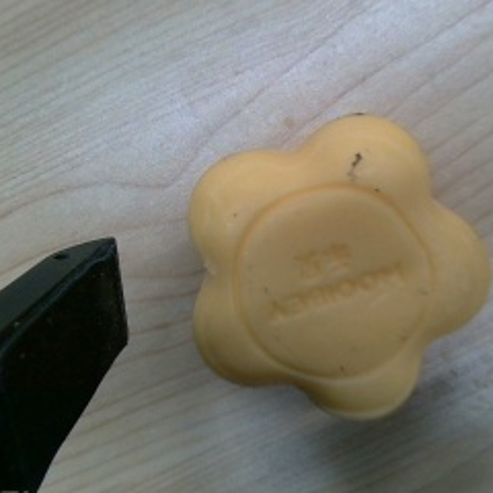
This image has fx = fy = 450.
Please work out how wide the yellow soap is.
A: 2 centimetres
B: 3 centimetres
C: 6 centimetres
C
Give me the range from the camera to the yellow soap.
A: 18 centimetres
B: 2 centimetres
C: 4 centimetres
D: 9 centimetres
D
